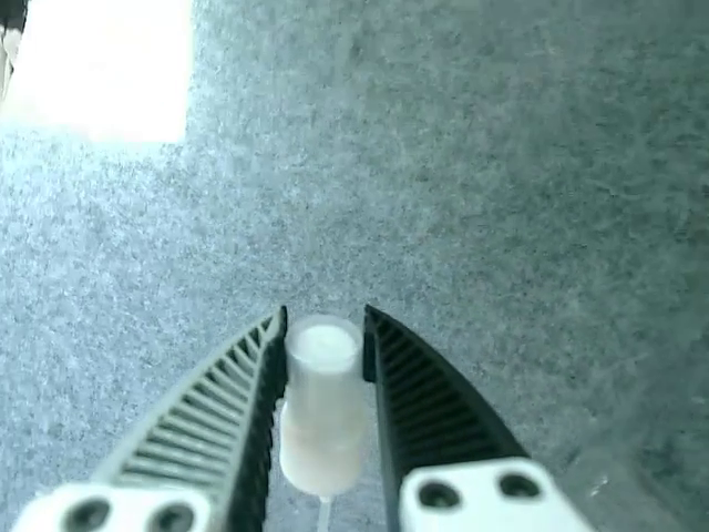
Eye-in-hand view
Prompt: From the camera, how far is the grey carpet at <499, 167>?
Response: 275mm

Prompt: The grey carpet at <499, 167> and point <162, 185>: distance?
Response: 204mm

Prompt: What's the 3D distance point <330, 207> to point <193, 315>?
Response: 109mm

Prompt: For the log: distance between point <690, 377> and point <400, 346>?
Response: 215mm

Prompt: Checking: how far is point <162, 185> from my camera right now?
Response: 315mm

